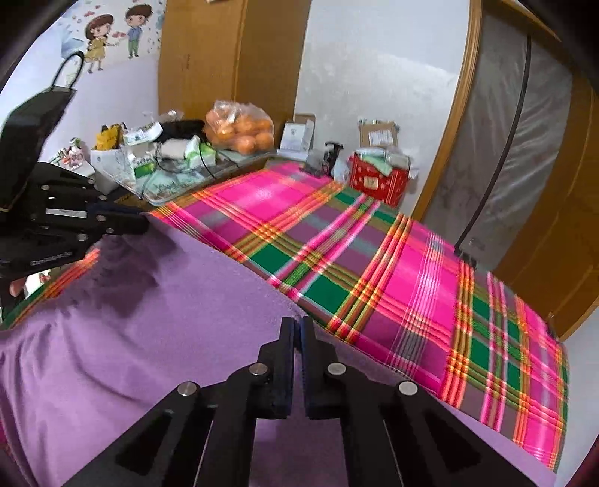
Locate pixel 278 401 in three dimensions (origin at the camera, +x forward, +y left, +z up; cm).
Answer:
(6.4, 0.6, -4.4)

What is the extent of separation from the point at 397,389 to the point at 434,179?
138.3cm

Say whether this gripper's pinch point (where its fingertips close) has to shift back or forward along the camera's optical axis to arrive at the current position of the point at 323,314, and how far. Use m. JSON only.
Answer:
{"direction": "forward", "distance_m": 0.080}

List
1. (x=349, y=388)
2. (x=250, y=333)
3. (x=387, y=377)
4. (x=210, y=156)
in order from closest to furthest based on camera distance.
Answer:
(x=349, y=388) → (x=387, y=377) → (x=250, y=333) → (x=210, y=156)

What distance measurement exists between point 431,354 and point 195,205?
357 mm

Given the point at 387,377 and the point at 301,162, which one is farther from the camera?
the point at 301,162

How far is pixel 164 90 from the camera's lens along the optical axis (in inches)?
39.74

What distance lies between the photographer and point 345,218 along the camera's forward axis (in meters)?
0.34

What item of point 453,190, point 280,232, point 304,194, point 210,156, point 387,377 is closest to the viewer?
point 387,377

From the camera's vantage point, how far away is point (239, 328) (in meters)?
0.16

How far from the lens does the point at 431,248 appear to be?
313 mm

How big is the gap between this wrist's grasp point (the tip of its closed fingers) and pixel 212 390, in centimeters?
6.9

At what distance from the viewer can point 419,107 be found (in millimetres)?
902

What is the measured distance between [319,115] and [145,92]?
1239 millimetres

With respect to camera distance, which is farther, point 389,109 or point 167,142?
point 389,109

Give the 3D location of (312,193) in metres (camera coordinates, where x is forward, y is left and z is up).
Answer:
(0.377, -0.025, 0.118)

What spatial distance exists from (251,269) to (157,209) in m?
0.19

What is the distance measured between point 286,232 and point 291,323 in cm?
18.9

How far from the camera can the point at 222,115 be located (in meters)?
0.72

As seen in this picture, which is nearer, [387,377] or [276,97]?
[387,377]

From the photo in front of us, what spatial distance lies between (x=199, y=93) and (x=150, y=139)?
49.7 centimetres

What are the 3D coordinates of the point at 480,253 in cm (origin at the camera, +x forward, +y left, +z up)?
(135.1, -139.9, 7.4)

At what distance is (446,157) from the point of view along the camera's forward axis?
3.206ft

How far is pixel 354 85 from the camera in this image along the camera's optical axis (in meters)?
1.02

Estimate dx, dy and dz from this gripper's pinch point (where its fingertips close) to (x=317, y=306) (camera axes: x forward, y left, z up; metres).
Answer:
(0.086, -0.018, -0.004)

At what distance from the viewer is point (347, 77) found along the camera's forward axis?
100.5 cm

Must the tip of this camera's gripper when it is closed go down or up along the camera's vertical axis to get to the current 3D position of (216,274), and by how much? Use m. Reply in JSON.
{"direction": "up", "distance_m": 0.027}
